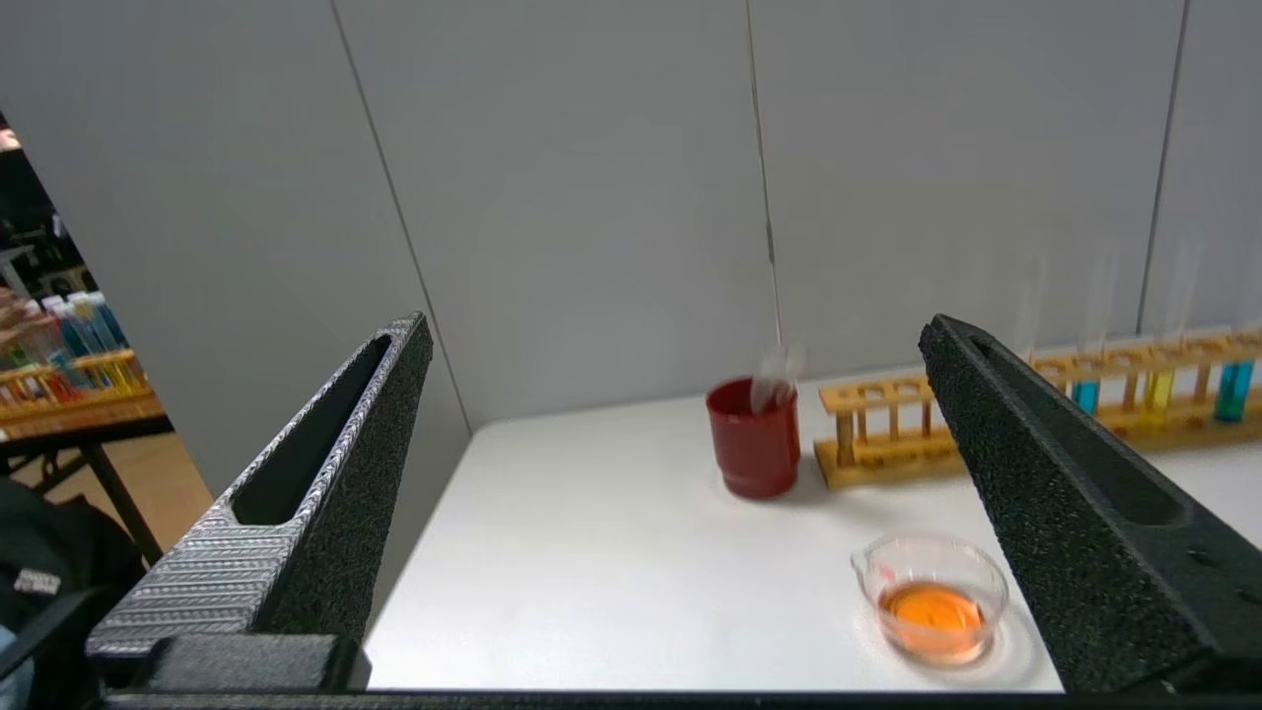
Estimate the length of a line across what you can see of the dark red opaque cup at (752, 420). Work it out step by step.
Actual size: about 11.2 cm
Edge pixels: (749, 377), (758, 497)
Size in the image = sqrt((758 - 749)^2 + (497 - 377)^2) = 120 px
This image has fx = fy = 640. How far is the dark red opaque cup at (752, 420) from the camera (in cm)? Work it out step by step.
Distance from the camera = focal length * actual size / size in the image = 640 * 11.2 / 120 = 59.7 cm
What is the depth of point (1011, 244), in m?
0.680
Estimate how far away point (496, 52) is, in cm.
64.6
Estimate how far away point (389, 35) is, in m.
0.646
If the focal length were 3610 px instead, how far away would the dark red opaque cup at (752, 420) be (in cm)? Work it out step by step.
Distance from the camera = focal length * actual size / size in the image = 3610 * 11.2 / 120 = 336.9 cm
